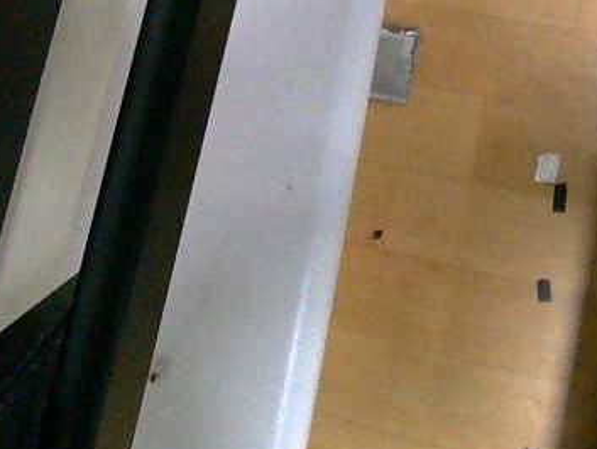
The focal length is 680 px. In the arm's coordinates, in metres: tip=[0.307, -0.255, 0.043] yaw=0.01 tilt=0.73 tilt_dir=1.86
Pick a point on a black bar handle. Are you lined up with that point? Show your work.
Black bar handle: at (151, 226)
Where the gripper would land if it went straight down: (458, 256)
Offset right in the picture ≈ -0.021 m
Offset up in the picture ≈ 0.005 m
Picture right, in the arm's axes = (cos(yaw), sin(yaw)) = (cos(0.01), sin(0.01)) = (1.000, 0.010)
Picture up, in the arm's axes = (-sin(yaw), cos(yaw)) = (-0.010, 1.000)
Move = offset right * picture right + offset up * picture up = -0.021 * (1.000, 0.010) + 0.005 * (-0.010, 1.000) = (-0.021, 0.005) m
Goal = tip + move = (0.307, -0.255) + (-0.021, 0.005) = (0.286, -0.250) m
Length of the move = sqrt((-0.021)^2 + 0.005^2) = 0.022 m
Lined up (within 0.02 m)? 0.022 >= 0.02, so no
